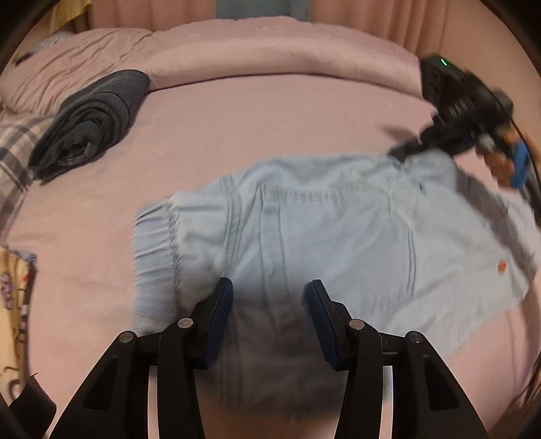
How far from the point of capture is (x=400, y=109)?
28.1 cm

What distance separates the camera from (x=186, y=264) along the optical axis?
5.02 inches

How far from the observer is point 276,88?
0.915 feet

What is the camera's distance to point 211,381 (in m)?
0.091

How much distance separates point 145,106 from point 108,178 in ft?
0.588

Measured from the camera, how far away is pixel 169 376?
0.049 m

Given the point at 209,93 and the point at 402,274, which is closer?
the point at 402,274

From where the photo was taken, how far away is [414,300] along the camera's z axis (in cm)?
11.8

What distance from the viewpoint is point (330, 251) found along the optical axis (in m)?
0.134

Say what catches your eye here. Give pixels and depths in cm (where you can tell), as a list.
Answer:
- stretchy waistband (155,257): 12.6 cm
- pink bed (270,128): 21.4 cm
- rolled dark garment (91,118)
- light blue denim pants (338,243): 13.6 cm

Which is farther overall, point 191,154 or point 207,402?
point 191,154

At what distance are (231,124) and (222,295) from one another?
0.647ft

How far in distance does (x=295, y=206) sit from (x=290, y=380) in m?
0.111

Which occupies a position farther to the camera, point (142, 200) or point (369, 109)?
point (369, 109)

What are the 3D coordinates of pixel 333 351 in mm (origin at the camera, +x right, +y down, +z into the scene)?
(24, 47, 69)

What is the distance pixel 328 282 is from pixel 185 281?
90mm

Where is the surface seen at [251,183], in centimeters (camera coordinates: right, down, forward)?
(-1.4, -3.3, 14.7)

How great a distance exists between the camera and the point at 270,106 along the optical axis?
9.64 inches
